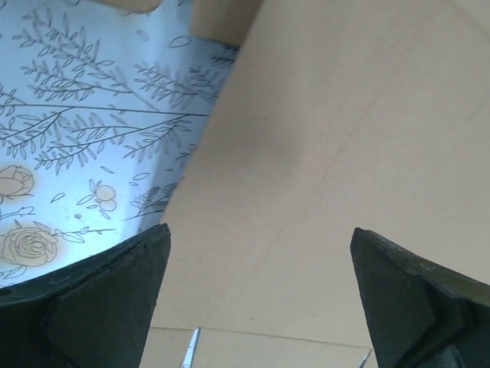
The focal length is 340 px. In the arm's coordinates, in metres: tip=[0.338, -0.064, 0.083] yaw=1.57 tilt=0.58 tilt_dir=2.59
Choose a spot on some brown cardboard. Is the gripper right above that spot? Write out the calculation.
Brown cardboard: pixel (223, 17)
Going straight down, the gripper lands at: (229, 193)
Error right in the picture ≈ 0.000 m
Error up in the picture ≈ 0.091 m
Picture right, in the arm's axes = (cos(yaw), sin(yaw)) = (cos(1.57), sin(1.57)) = (0.001, 1.000)
Picture up, in the arm's axes = (-sin(yaw), cos(yaw)) = (-1.000, 0.001)
Move = error right · picture right + error up · picture up = 0.000 · (0.001, 1.000) + 0.091 · (-1.000, 0.001) = (-0.091, 0.000) m
Goal = tip + move = (0.338, -0.064) + (-0.091, 0.000) = (0.247, -0.064) m
Distance to move = √((-0.091)² + 0.000²) = 0.091 m
Lined up (within 0.02 m)? 0.091 ≥ 0.02, so no
